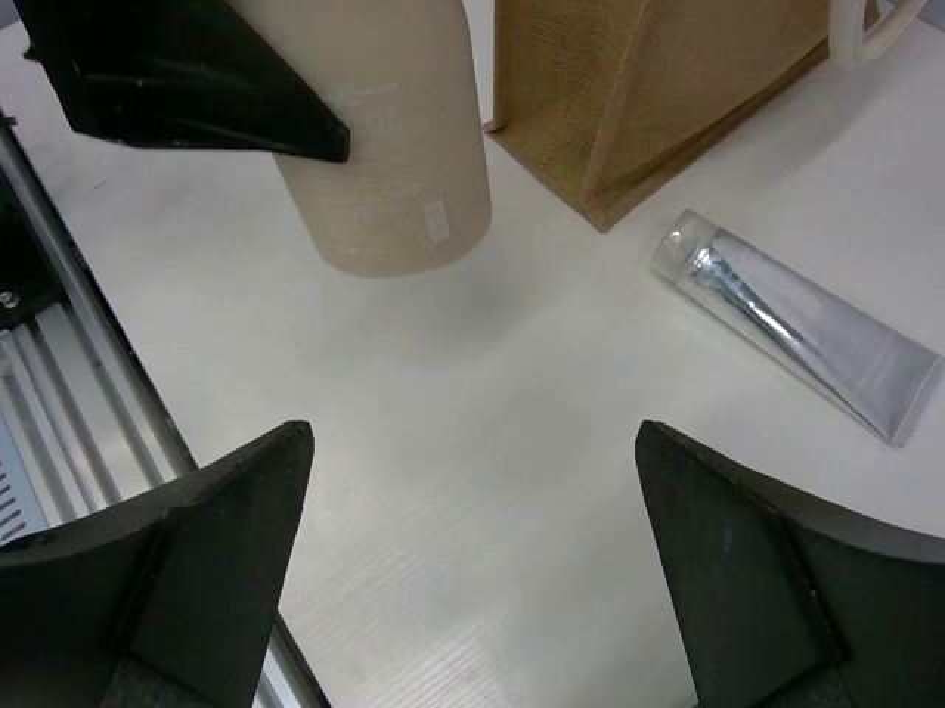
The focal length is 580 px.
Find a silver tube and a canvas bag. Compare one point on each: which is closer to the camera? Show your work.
Silver tube: pixel (871, 369), depth ≈ 37.5 cm
Canvas bag: pixel (617, 89), depth ≈ 33.4 cm
Compare the depths: 33.4 < 37.5
Closer: canvas bag
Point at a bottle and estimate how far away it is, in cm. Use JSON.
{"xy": [405, 210], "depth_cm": 23.7}
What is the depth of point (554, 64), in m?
0.393
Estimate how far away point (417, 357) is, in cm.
42.1
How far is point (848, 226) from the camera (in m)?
0.431
